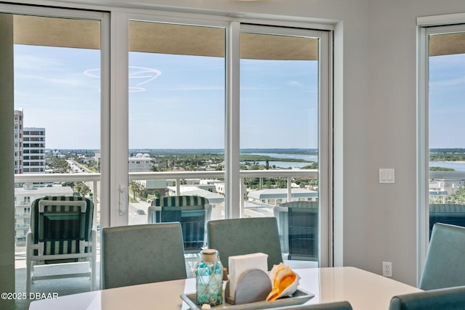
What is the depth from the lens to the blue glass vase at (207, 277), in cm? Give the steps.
Opposite edges: (209, 248), (209, 305)
Real size across the view: about 20.8 cm
Size in pixels = 305 - 248 = 57 px
Focal length: about 460 px
Distance = focal length * real size / size in pixels = 460 * 20.8 / 57 = 167.9 cm
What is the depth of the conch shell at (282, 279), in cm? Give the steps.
Opposite edges: (281, 262), (281, 297)
Real size across the view: about 13.8 cm
Size in pixels = 297 - 262 = 35 px
Distance = focal length * real size / size in pixels = 460 * 13.8 / 35 = 181.4 cm
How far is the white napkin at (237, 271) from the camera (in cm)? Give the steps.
Opposite edges: (233, 255), (233, 297)
Real size across the view: about 15.8 cm
Size in pixels = 297 - 255 = 42 px
Distance = focal length * real size / size in pixels = 460 * 15.8 / 42 = 173.0 cm
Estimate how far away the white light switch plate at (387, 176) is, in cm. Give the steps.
Opposite edges: (379, 175), (394, 175)
Real size across the view: about 12.1 cm
Size in pixels = 394 - 379 = 15 px
Distance = focal length * real size / size in pixels = 460 * 12.1 / 15 = 371.1 cm
